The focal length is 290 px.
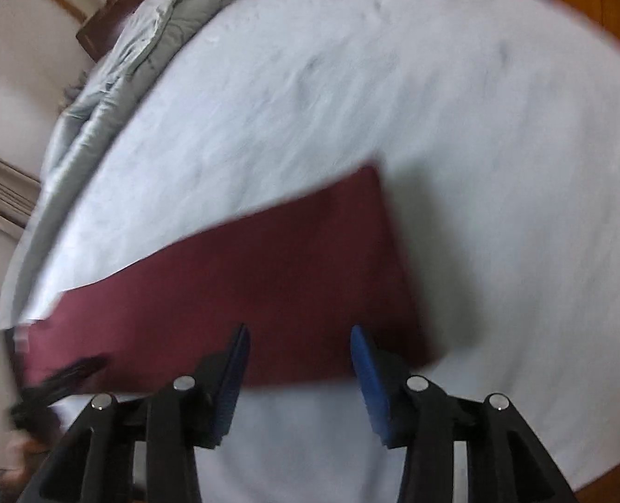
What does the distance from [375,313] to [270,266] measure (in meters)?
0.074

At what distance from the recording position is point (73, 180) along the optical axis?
633 millimetres

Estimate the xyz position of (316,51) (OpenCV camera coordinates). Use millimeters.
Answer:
(10, -243, 285)

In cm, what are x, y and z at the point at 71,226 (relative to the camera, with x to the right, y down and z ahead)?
(-66.4, -8.1, 59.3)

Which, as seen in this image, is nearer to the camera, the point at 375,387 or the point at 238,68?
the point at 375,387

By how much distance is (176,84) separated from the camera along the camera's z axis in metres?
0.560

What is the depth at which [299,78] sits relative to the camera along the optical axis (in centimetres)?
27.3

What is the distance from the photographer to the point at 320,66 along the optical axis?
0.869ft

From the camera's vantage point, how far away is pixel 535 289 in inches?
4.33

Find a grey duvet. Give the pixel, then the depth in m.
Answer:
[131, 59], 0.676 m

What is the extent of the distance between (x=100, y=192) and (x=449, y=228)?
2.312 ft

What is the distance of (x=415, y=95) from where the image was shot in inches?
7.38

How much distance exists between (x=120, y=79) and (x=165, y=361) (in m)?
0.970

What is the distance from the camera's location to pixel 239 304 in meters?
0.184

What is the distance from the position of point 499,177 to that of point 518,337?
0.091 metres

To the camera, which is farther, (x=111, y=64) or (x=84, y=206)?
(x=111, y=64)

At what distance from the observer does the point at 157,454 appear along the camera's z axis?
0.151 feet

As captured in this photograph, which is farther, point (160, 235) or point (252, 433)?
point (160, 235)
